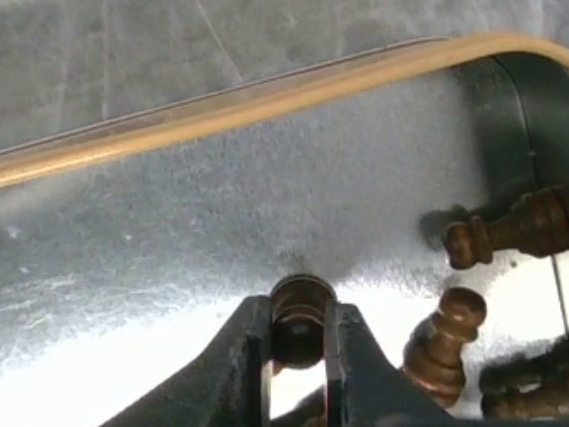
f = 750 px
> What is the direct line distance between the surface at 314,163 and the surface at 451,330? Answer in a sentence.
Between the surface at 314,163 and the surface at 451,330, the distance is 0.051 m.
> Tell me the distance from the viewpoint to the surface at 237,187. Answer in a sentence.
The camera sees the surface at 237,187 at a depth of 0.180 m.
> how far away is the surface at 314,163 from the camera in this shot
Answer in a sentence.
Along the camera's viewing axis, the surface at 314,163 is 0.179 m out.
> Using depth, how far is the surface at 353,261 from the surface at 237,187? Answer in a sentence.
The segment joining the surface at 353,261 and the surface at 237,187 has a length of 0.034 m.
